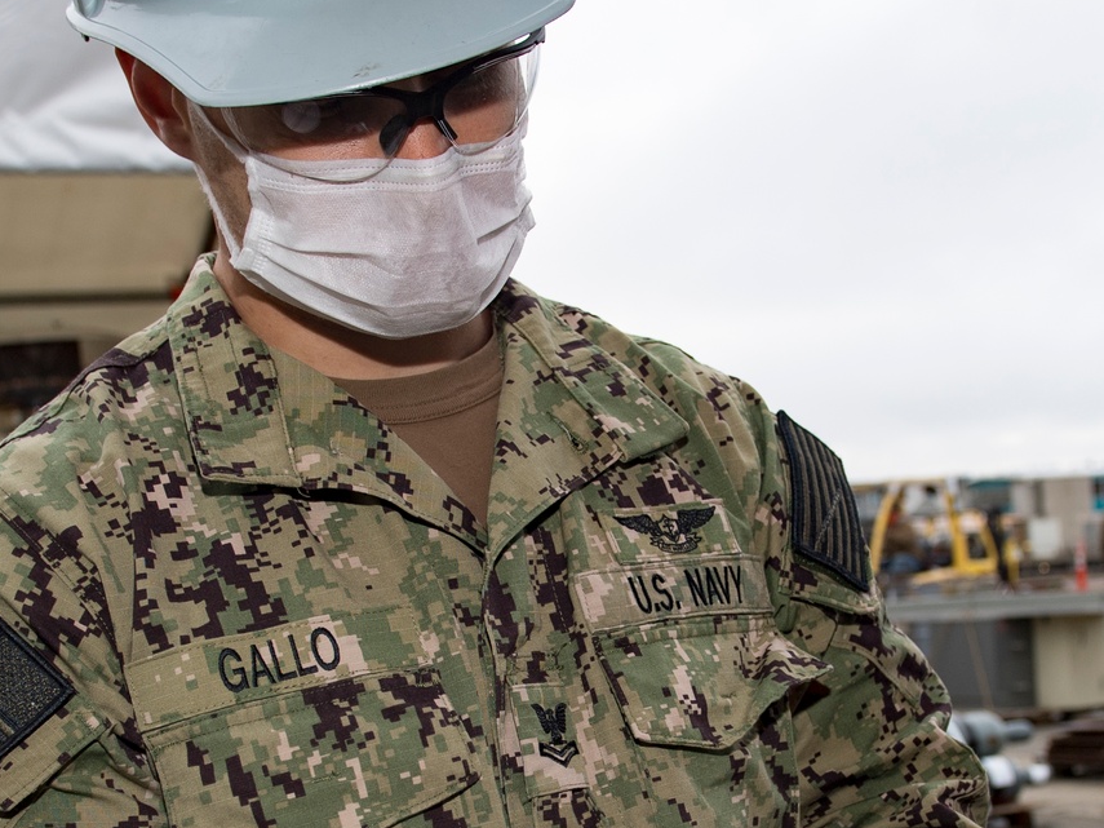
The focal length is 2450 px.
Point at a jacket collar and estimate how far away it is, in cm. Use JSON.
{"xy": [354, 451], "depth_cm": 118.7}
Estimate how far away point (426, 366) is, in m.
1.278
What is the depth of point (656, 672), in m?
1.190
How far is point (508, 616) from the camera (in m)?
1.177
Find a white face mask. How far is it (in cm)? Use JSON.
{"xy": [381, 238], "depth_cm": 118.5}
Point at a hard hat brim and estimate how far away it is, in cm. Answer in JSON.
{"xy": [378, 25], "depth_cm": 116.8}
